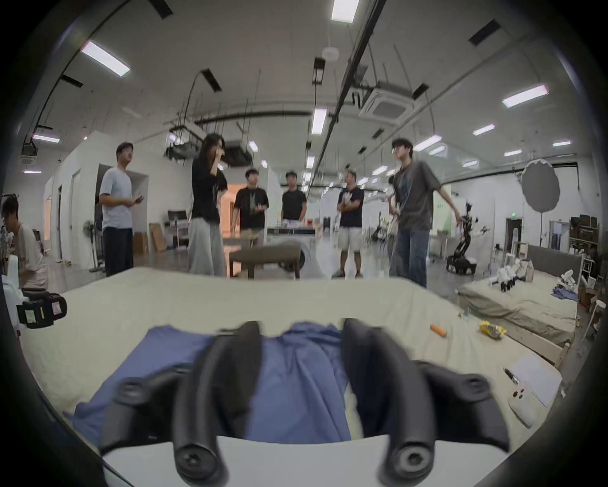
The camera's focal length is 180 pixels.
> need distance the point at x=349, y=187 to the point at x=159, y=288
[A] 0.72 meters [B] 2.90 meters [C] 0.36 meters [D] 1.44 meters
[B]
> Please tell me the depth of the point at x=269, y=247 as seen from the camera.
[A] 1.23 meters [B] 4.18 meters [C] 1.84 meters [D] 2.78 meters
[A]
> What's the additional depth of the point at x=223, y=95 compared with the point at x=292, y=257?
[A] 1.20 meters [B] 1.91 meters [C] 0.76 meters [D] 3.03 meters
[D]
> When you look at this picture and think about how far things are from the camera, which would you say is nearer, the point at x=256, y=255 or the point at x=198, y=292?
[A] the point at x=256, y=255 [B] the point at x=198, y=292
[B]
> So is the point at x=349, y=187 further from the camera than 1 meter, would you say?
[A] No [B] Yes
[B]
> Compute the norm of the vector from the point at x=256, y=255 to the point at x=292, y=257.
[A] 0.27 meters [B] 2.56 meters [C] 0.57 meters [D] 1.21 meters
[A]
